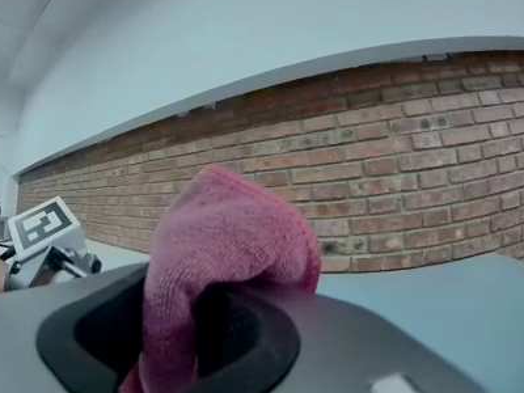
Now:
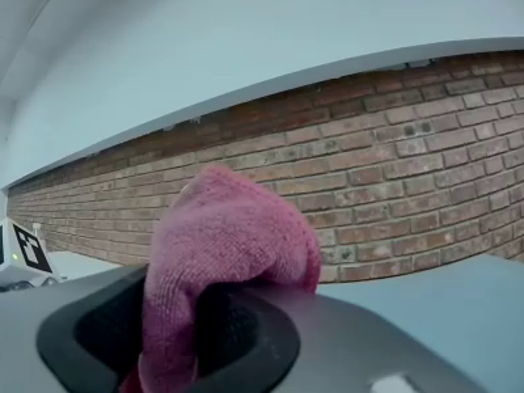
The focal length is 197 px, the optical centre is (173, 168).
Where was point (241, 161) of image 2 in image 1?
[256, 148]
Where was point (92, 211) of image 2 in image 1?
[103, 197]
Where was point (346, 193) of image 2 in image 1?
[361, 183]
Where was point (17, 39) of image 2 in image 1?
[27, 27]
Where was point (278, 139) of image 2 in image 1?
[294, 127]
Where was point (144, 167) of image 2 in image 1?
[157, 152]
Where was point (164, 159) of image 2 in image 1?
[177, 145]
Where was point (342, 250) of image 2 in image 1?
[355, 241]
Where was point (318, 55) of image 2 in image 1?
[337, 43]
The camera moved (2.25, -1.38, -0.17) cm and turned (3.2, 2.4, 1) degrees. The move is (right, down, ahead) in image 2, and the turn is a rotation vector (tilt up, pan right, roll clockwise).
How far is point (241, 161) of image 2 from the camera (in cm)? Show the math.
In image 1: (256, 148)
Lens distortion: small
Corrected for the turn = (256, 148) rotated by (-3.2, -2.4, -1) degrees = (246, 158)
Parallax in x = 246 - 241 = 5 px, too small to triangulate
Depth ≈ 72.3 cm
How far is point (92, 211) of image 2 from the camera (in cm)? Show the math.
In image 1: (103, 197)
Lens distortion: small
Corrected for the turn = (103, 197) rotated by (-3.2, -2.4, -1) degrees = (93, 210)
Parallax in x = 93 - 92 = 1 px, too small to triangulate
Depth ≈ 122.2 cm
